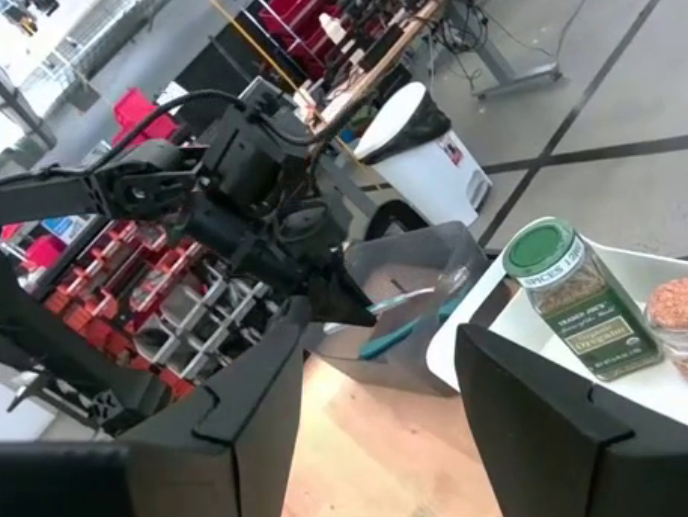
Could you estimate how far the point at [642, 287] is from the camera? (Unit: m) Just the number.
0.307
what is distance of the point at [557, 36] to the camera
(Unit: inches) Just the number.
116.4
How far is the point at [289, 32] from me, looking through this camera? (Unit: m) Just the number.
4.693
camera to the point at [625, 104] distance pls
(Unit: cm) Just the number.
205.0
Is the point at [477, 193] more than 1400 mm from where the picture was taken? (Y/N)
Y
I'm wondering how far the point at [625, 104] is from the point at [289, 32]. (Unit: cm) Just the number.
350.3
